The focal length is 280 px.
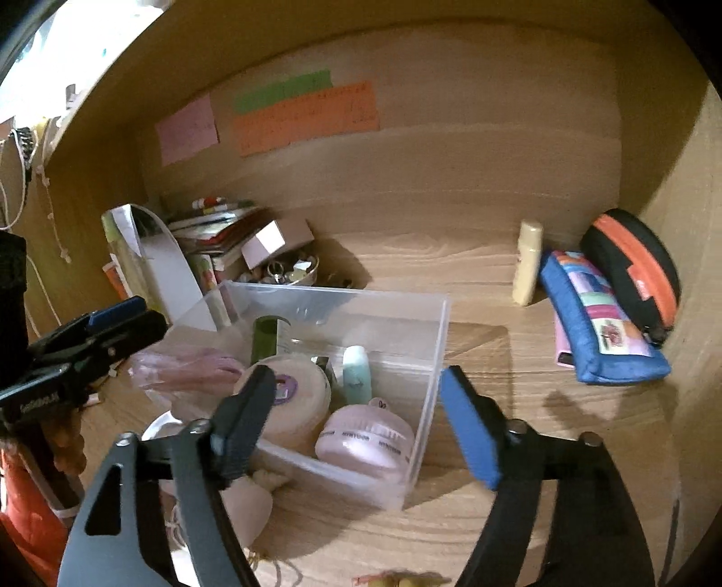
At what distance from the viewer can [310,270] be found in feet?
1.142

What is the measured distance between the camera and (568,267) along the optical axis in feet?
0.767

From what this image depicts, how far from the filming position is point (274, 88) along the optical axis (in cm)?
27.3

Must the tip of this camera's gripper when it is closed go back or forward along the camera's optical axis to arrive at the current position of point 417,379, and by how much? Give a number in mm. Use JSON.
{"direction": "forward", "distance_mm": 118}

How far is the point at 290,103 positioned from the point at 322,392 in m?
0.333

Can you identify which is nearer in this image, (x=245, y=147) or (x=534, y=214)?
(x=534, y=214)

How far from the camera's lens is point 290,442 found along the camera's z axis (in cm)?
15.3

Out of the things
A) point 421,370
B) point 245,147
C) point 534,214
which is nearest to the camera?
point 421,370

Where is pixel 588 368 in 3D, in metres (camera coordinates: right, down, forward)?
(0.181, 0.053, 0.158)

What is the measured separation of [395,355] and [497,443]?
0.702 ft

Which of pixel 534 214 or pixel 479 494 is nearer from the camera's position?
pixel 479 494

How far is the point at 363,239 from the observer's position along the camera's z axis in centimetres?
37.0

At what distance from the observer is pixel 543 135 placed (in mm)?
223

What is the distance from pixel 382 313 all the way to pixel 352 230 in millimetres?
152

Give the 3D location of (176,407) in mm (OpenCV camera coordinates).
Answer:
(-136, 81, 167)

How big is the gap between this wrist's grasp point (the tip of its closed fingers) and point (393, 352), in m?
0.156

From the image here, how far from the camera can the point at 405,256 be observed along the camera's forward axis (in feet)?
1.202

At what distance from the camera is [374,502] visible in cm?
15.4

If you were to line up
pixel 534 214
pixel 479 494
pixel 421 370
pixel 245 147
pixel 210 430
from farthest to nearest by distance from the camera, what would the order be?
1. pixel 245 147
2. pixel 534 214
3. pixel 421 370
4. pixel 479 494
5. pixel 210 430

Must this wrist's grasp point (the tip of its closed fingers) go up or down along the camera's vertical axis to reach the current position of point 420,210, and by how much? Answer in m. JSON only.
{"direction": "up", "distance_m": 0.148}

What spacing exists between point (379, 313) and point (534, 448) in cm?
20.7

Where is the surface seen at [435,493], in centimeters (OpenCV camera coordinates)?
(5.5, 13.4, 15.5)

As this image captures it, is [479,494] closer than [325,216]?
Yes

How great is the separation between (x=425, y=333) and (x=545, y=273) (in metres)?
0.161

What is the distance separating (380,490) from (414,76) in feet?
1.194

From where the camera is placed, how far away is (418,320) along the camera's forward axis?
251 mm

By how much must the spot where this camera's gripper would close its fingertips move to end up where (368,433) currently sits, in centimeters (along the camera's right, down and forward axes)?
(0.5, 3.8, 1.4)
